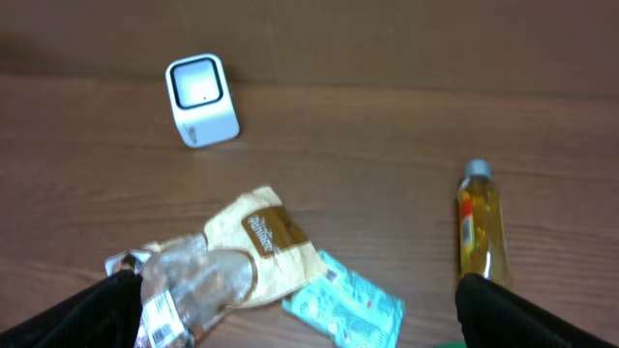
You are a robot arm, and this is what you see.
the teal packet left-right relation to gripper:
Right
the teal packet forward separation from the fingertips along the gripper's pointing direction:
173 mm
